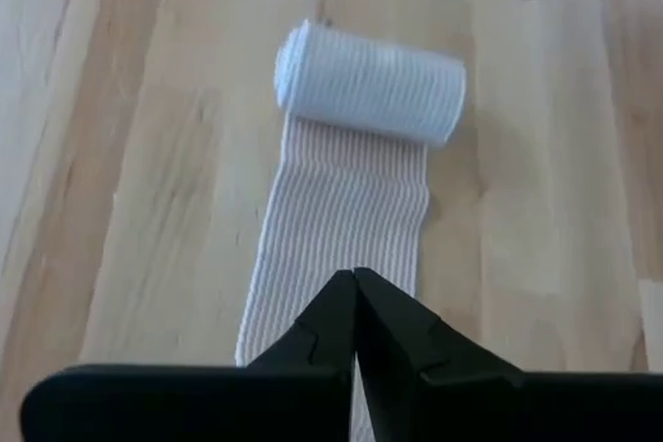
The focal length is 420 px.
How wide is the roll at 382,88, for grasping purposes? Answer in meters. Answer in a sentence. The real width of the roll at 382,88 is roughly 0.041 m.
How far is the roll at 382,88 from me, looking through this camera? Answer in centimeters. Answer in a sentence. The estimated depth of the roll at 382,88 from the camera is 18.4 cm.
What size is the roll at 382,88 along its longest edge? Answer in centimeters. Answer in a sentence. The physical length of the roll at 382,88 comes to roughly 8.8 cm.
